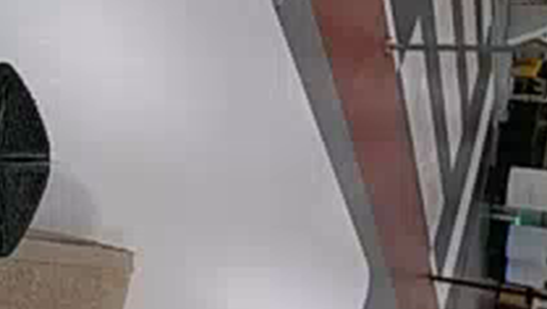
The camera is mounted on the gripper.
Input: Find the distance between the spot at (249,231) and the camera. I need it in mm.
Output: 502 mm from the camera.
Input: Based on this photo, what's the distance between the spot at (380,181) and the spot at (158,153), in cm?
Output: They're about 343.5 cm apart.
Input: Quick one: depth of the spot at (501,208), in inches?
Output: Looks like 332.7 in.
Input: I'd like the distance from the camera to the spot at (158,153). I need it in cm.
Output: 37.6 cm or so.
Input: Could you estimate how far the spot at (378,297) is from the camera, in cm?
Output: It's roughly 398.1 cm from the lens.
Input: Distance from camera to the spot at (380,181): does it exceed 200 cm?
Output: Yes.
